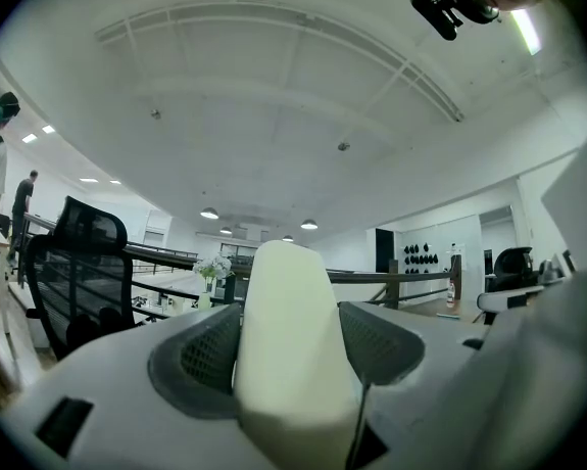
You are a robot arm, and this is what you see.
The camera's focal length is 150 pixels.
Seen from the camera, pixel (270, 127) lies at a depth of 2.314 m.
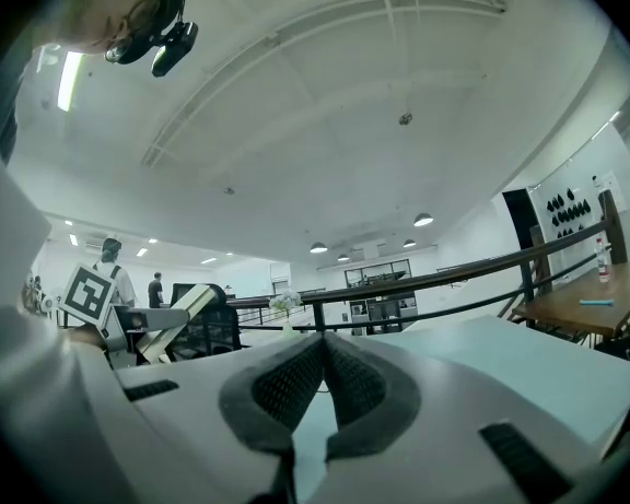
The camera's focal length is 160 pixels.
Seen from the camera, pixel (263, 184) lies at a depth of 3.079 m.
